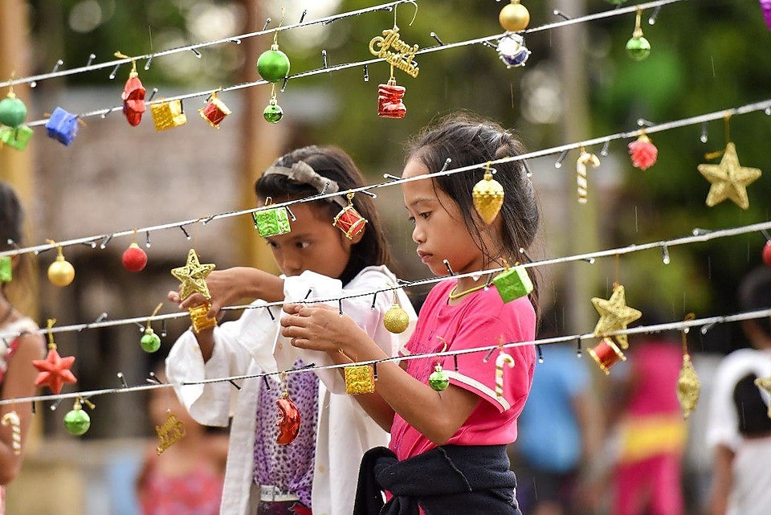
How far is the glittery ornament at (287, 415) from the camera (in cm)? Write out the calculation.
Endpoints: (287, 392), (287, 445)
Actual size ~ 6.5 cm
Size in the image = 445 - 392 = 53 px
Focal length ~ 3640 px
Distance = focal length * actual size / size in the image = 3640 * 6.5 / 53 = 446.4 cm
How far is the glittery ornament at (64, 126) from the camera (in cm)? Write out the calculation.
Endpoints: (47, 119), (76, 135)
Actual size ~ 4.1 cm
Size in the image = sqrt((76 - 47)**2 + (135 - 119)**2) = 33 px
Distance = focal length * actual size / size in the image = 3640 * 4.1 / 33 = 452.2 cm
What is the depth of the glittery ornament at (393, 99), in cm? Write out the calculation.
Endpoints: (392, 79), (392, 118)
Actual size ~ 4.8 cm
Size in the image = 118 - 79 = 39 px
Distance = focal length * actual size / size in the image = 3640 * 4.8 / 39 = 448.0 cm
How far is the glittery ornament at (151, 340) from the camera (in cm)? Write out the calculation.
Endpoints: (150, 328), (150, 353)
Actual size ~ 3.2 cm
Size in the image = 353 - 328 = 25 px
Distance = focal length * actual size / size in the image = 3640 * 3.2 / 25 = 465.9 cm
